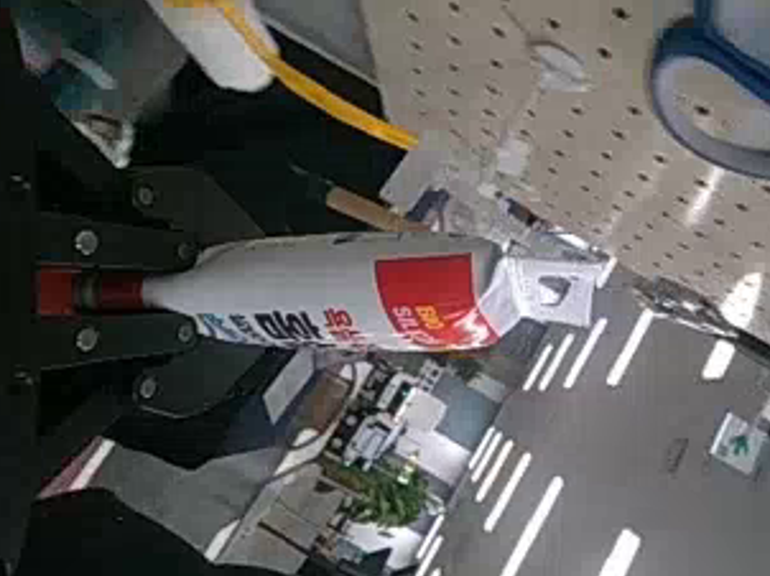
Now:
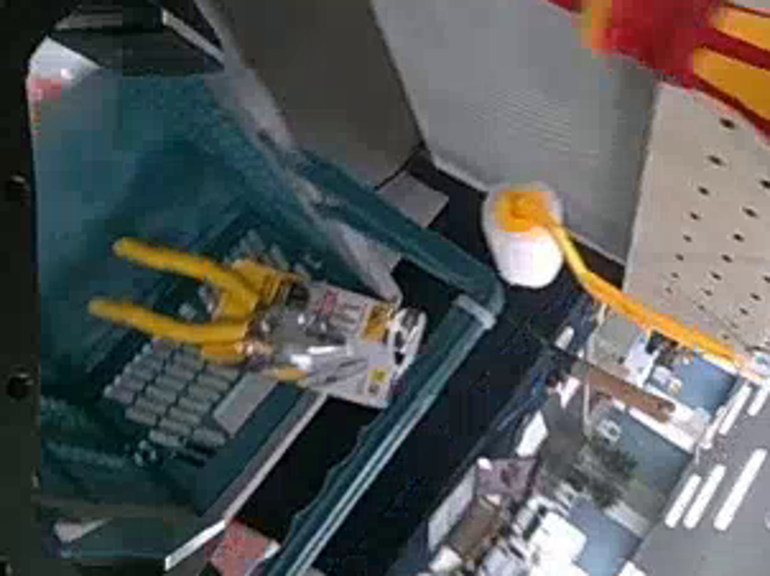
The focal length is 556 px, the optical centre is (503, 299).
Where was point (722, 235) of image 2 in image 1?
[442, 40]
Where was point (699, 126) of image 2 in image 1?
out of view
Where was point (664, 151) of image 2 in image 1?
out of view
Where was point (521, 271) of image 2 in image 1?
[222, 68]
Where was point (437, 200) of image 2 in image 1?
hidden
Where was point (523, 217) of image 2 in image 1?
out of view
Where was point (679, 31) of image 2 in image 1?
out of view
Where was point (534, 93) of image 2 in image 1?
out of view
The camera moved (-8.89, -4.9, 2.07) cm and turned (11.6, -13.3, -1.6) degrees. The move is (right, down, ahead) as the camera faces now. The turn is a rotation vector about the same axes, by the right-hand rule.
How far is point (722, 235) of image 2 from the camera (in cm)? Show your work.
In image 1: (442, 40)
Lens distortion: small
Corrected for the turn = (442, 40) rotated by (-11.6, 13.3, 1.6) degrees = (577, 167)
Parallax in x = 577 - 722 = -145 px
Pixels from centre = 577 - 503 = 74 px
Depth = (focal length * move right - pixels from centre * move ahead) / parallax = (556 * (-8.89) - 74 * 2.07) / (-145) = (-4942.84 - 153.18) / (-145) = -5096.02 / (-145) = 35.1 cm
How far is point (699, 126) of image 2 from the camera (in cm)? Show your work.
In image 1: out of view, so can't triangulate
Depth by eye ≈ 28.1 cm
